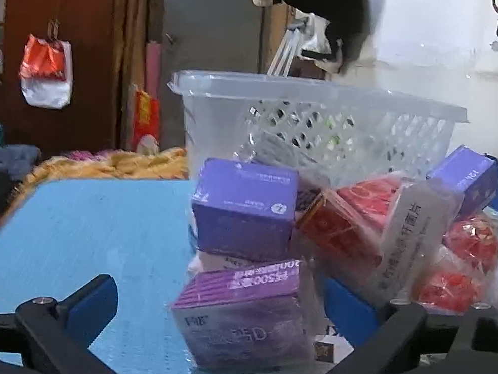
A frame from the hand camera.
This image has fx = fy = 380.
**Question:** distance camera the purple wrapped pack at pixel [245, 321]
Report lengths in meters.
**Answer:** Approx. 0.149 meters

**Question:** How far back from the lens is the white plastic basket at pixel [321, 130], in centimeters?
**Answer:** Approx. 28.4 centimeters

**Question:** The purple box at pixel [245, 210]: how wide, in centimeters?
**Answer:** Approx. 5.2 centimeters

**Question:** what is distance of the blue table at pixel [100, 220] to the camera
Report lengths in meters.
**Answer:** Approx. 0.329 meters

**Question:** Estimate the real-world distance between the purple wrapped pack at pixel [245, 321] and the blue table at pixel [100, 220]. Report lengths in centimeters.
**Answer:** Approx. 21.8 centimeters

